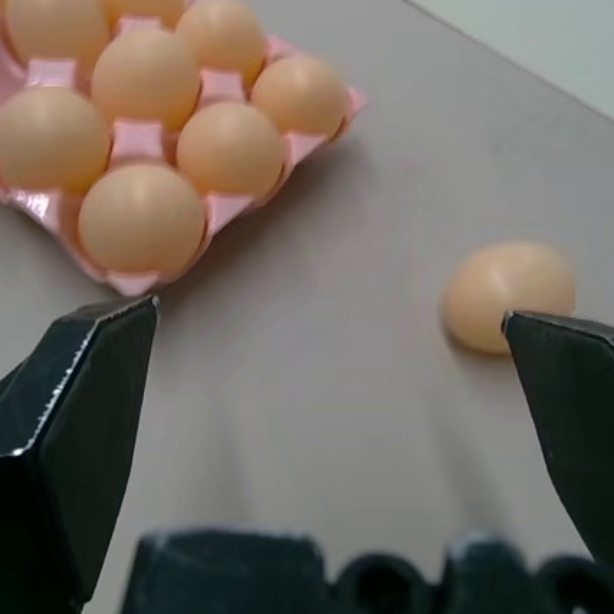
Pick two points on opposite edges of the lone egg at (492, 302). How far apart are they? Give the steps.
Physical size ≈ 4.9 cm
Opposite edges: (447, 331), (564, 256)
Apparent size = √((564 − 447)² + (331 − 256)²) = 139 px
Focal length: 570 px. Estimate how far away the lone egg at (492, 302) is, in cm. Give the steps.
Distance = focal length × physical size / apparent size = 570 × 4.9 / 139 = 20.1 cm
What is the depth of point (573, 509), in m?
0.083
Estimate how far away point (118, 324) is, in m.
0.080
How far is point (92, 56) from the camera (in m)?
0.230
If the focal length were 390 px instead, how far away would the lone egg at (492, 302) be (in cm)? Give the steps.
Distance = focal length × physical size / apparent size = 390 × 4.9 / 139 = 13.7 cm
